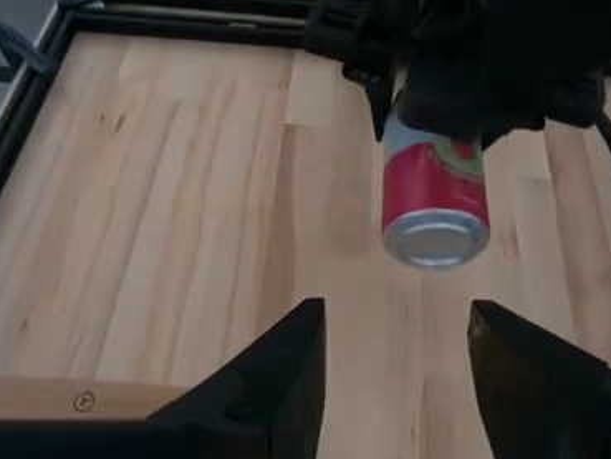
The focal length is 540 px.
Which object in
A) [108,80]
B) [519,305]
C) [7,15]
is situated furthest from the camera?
[7,15]

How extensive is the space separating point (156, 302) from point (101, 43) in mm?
329

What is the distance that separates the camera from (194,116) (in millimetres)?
564

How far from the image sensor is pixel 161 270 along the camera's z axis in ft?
1.543

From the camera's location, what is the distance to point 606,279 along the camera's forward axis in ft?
1.526

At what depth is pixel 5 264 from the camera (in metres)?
0.473

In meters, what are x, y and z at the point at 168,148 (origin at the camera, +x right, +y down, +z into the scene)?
(-0.133, -0.079, 0.542)

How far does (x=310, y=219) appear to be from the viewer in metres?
0.498

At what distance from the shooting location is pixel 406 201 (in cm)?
30.7

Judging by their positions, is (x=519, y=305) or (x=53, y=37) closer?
(x=519, y=305)

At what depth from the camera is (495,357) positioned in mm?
88

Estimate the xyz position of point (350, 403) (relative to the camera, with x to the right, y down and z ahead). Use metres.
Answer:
(0.035, 0.134, 0.409)

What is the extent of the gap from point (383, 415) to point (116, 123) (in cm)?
38.3

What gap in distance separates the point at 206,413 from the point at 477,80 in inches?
9.02

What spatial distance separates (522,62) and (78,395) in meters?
0.244

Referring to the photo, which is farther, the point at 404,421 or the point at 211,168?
the point at 211,168

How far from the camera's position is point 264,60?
24.00 inches

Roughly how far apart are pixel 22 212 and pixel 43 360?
0.145 m

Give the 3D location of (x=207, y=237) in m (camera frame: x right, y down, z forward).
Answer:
(-0.085, 0.007, 0.488)

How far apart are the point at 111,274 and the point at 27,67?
24.9cm

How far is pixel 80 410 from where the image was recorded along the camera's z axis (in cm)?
24.6

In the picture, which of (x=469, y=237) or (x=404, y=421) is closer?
(x=469, y=237)

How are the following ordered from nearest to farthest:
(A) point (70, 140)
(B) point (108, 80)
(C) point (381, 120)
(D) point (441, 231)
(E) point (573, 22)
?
(E) point (573, 22) → (D) point (441, 231) → (C) point (381, 120) → (A) point (70, 140) → (B) point (108, 80)
